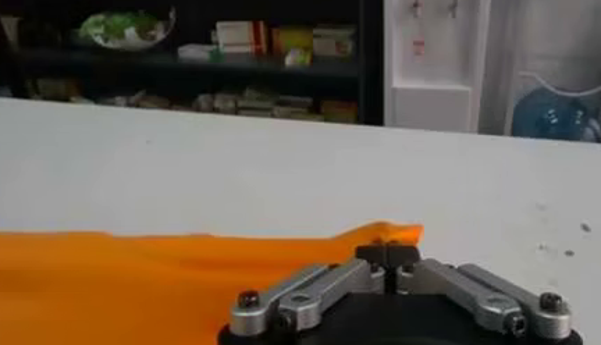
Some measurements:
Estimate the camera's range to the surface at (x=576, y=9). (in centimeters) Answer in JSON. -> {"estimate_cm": 142.1}
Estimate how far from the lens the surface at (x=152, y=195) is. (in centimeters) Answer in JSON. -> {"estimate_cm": 38.1}
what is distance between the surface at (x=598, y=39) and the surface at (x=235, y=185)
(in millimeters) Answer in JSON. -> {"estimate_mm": 1607}
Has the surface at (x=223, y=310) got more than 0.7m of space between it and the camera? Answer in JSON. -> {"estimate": false}
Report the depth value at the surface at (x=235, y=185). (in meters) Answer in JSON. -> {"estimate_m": 0.380}
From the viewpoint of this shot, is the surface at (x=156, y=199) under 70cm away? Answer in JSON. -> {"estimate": true}
